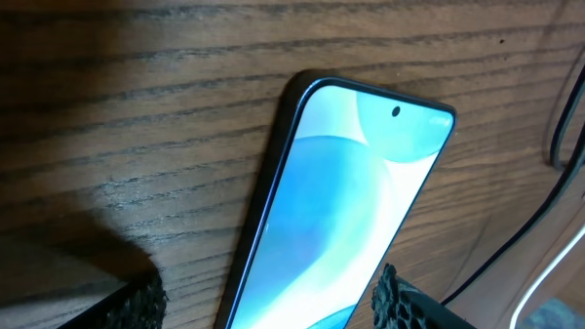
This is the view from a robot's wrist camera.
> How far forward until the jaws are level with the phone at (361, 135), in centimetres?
I'd say 2.2 centimetres.
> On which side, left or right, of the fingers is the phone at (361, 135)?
I'd say right.
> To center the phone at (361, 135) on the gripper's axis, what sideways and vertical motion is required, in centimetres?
Move the gripper 2.8 centimetres right and 4.1 centimetres up.
